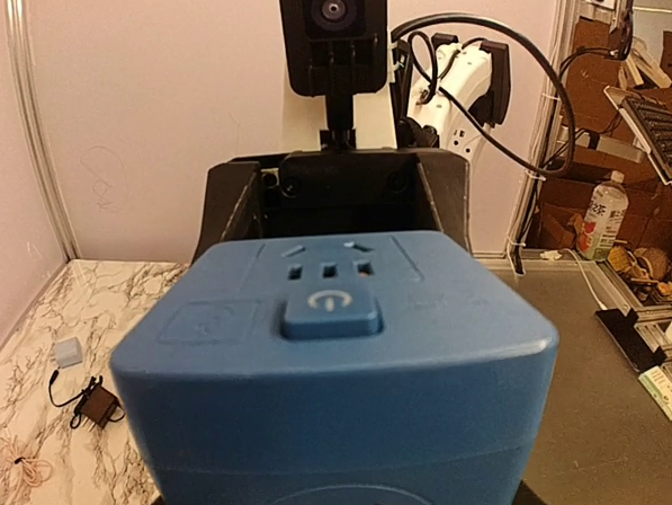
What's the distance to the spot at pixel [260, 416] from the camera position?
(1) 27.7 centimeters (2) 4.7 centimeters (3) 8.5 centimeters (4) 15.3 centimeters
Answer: (2)
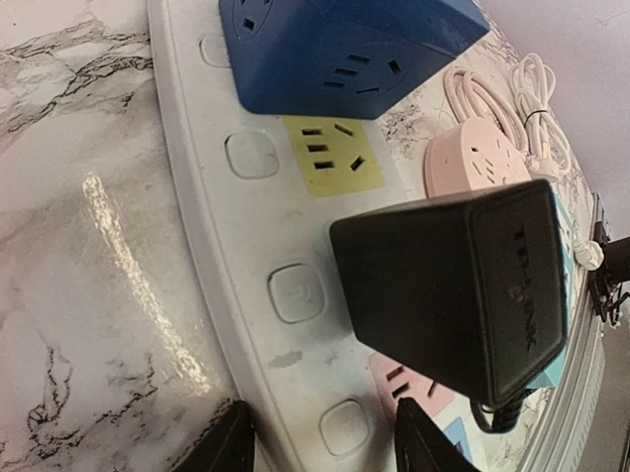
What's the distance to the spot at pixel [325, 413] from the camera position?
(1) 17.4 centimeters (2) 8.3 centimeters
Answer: (2)
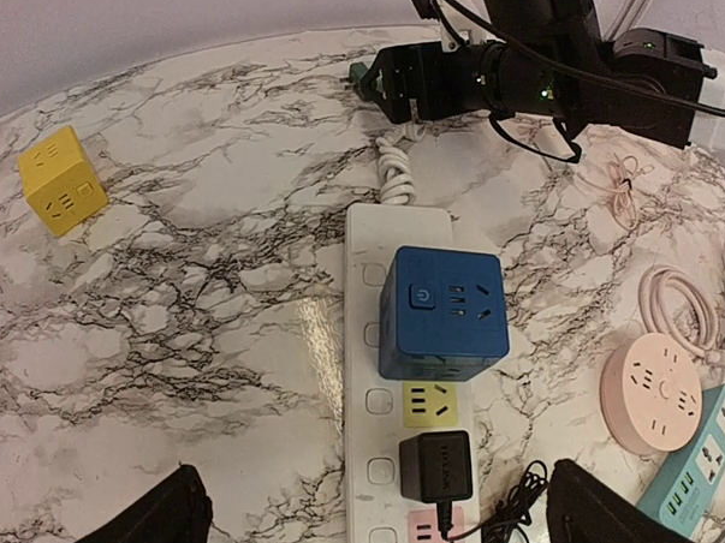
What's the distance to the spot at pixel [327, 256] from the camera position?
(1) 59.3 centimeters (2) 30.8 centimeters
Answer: (2)
